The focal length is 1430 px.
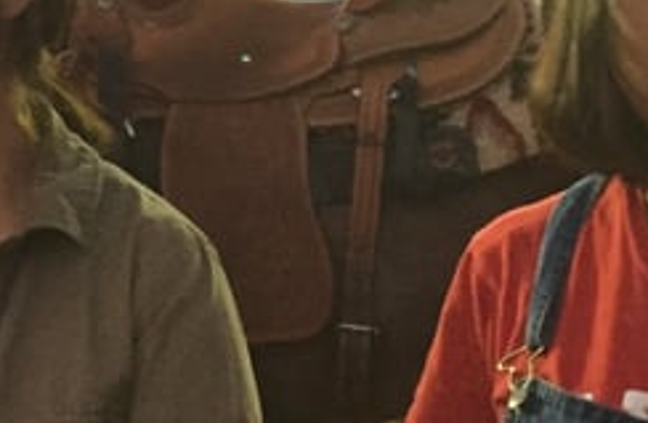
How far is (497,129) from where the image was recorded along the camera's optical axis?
2647 mm

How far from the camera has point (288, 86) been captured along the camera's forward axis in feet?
8.45

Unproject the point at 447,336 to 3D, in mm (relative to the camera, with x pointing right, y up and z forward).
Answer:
(104, -106, 1237)

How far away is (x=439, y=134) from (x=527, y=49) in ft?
0.74

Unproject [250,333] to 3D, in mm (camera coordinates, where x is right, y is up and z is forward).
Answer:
(-130, -216, 2554)

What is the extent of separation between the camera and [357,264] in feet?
8.45

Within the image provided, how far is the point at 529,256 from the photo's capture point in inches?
47.2

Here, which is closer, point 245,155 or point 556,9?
point 556,9

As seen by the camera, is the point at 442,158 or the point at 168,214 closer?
the point at 168,214

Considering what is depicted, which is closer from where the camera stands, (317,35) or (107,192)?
(107,192)

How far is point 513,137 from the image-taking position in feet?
8.68

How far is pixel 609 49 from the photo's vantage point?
115 cm

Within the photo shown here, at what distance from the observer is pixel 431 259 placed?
8.67 ft

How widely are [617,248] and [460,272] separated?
148 mm

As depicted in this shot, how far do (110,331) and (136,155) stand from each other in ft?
4.76

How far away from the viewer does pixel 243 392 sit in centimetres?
119

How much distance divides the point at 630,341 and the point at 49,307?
1.51 feet

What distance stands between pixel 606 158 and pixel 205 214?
4.74ft

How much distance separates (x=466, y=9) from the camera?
263cm

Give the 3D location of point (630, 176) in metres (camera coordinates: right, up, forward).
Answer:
(0.25, 0.03, 1.17)

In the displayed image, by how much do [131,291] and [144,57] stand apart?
56.2 inches
